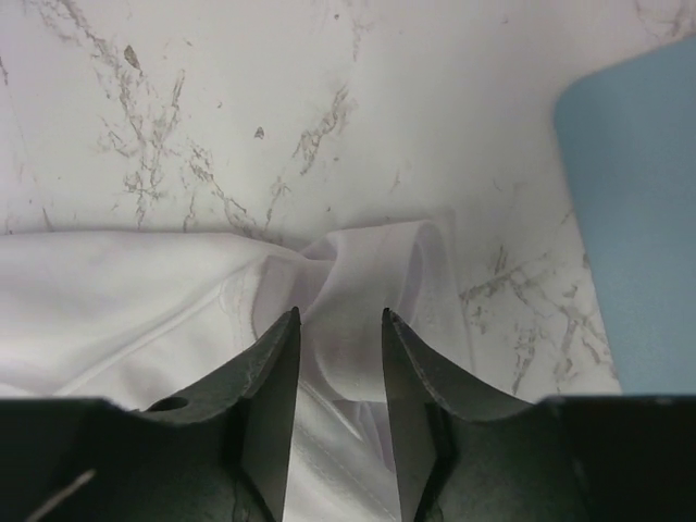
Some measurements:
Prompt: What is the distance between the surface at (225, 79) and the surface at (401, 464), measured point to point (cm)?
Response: approx. 18.0 cm

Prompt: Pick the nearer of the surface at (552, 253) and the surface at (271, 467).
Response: the surface at (271, 467)

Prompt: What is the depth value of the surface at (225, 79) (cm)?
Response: approx. 19.8 cm

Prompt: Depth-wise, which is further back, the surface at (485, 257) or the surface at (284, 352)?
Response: the surface at (485, 257)

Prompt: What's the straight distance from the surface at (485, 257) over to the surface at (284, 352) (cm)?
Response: approx. 8.5 cm

